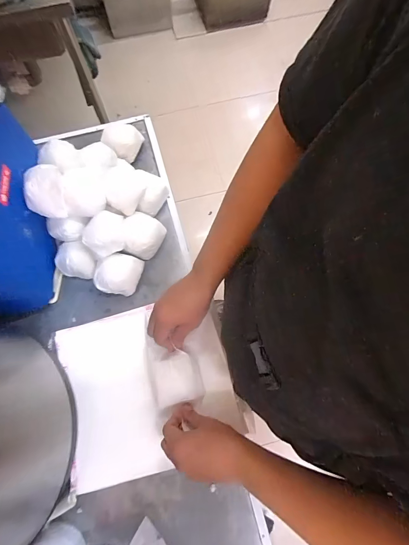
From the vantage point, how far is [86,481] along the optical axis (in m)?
0.47

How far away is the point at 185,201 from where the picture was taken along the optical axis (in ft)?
5.11

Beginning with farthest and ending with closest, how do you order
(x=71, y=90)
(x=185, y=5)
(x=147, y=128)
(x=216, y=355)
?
(x=185, y=5), (x=71, y=90), (x=147, y=128), (x=216, y=355)

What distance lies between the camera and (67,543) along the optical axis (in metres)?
0.45

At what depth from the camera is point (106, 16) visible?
187.6 centimetres

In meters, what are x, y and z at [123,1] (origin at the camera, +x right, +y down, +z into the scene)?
(-0.484, -1.617, 1.808)

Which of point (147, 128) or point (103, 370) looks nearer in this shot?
point (103, 370)

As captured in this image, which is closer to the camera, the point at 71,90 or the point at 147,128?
the point at 147,128

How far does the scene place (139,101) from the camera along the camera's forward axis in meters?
1.69

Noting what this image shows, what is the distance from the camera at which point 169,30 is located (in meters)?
1.88

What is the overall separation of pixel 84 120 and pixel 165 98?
0.56 m

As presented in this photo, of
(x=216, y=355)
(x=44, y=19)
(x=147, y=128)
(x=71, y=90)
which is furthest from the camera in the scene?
(x=71, y=90)

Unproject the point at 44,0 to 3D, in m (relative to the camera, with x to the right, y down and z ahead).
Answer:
(-0.435, -0.740, 0.826)

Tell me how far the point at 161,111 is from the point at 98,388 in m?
1.65

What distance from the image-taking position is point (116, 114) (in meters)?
1.68

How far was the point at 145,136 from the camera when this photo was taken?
675mm

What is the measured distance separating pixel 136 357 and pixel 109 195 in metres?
0.29

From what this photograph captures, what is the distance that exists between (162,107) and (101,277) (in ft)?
5.03

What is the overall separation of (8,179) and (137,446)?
46.5 centimetres

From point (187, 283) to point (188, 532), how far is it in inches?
14.64

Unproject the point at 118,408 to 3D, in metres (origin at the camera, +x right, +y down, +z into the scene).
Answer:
(-0.147, 0.232, 0.518)

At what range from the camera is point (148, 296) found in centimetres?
55.8

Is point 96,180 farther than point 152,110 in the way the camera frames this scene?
No
